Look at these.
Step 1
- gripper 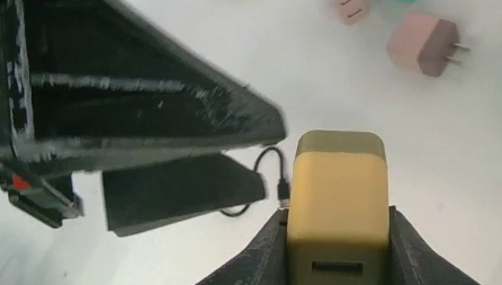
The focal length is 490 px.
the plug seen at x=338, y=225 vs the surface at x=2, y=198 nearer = the plug seen at x=338, y=225
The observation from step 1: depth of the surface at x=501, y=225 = 30.5 cm
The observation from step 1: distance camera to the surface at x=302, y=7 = 48.2 cm
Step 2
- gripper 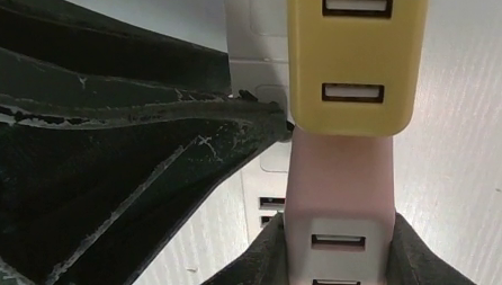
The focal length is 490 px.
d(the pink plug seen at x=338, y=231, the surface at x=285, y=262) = 1.8 cm
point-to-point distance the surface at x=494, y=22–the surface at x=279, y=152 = 8.5 cm
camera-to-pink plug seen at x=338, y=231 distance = 11.2 cm
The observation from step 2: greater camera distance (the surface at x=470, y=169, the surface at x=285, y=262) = the surface at x=470, y=169
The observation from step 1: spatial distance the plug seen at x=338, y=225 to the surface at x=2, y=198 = 56.7 cm
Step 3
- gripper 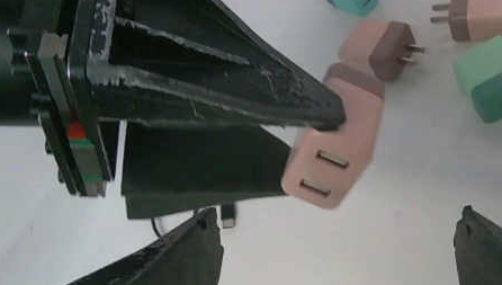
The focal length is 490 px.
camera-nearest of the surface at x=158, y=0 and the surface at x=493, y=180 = the surface at x=158, y=0
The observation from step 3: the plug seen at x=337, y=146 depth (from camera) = 17.1 cm
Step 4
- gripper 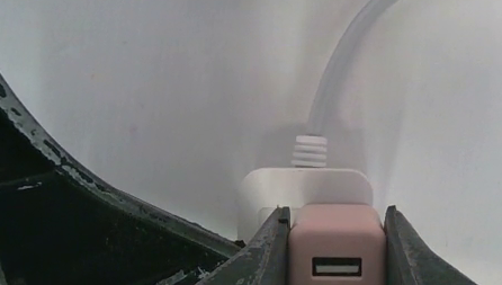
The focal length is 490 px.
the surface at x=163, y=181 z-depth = 20.7 cm
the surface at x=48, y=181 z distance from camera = 11.7 cm
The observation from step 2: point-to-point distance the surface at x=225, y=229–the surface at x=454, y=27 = 13.6 cm
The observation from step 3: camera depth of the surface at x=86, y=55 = 14.9 cm
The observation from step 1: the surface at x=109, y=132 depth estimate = 16.6 cm
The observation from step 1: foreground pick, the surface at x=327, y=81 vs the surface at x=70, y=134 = the surface at x=70, y=134
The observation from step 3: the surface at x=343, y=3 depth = 41.0 cm
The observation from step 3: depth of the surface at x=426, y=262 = 26.9 cm
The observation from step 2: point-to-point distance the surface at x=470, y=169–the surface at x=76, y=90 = 15.3 cm
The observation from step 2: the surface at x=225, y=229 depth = 23.2 cm
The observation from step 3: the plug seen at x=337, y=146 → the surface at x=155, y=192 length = 7.5 cm
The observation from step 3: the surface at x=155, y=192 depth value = 20.0 cm
